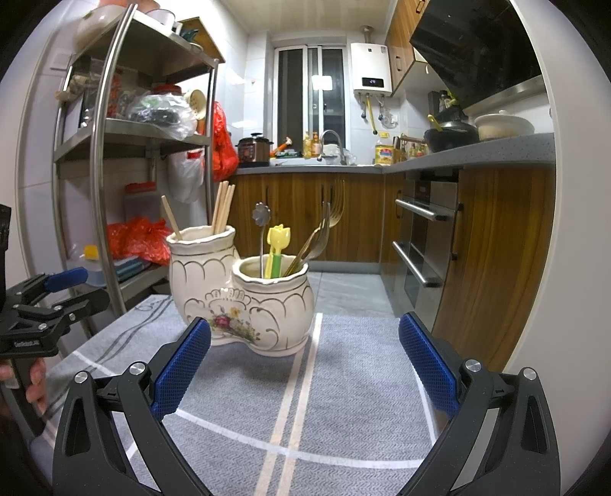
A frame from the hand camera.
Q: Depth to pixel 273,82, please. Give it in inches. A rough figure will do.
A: 78 inches
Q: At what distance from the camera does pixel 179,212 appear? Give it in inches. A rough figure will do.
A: 47 inches
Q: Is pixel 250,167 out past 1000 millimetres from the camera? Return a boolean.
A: True
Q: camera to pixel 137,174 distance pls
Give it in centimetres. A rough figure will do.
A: 84 centimetres
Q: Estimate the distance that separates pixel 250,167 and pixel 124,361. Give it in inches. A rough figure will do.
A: 68 inches
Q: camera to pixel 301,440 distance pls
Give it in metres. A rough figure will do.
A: 0.14 metres
